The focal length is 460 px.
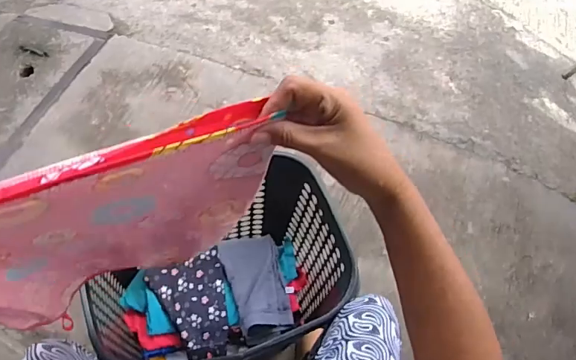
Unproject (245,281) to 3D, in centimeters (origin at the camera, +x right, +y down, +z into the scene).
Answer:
(-8.0, 20.0, 89.6)

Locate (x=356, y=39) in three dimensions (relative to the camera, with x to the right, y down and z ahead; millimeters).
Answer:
(282, -522, 1679)

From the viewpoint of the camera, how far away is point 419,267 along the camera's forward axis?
35.1 centimetres

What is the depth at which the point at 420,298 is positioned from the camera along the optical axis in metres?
0.354

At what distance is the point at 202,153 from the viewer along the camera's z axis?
0.336m

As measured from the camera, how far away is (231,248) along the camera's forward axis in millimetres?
950

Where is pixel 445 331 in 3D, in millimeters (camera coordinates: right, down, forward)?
(132, 116, 338)

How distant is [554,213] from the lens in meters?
1.307

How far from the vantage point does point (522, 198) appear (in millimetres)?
1342

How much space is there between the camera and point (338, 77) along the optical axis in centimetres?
155.6

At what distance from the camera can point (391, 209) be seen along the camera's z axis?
343 mm

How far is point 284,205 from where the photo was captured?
946 mm
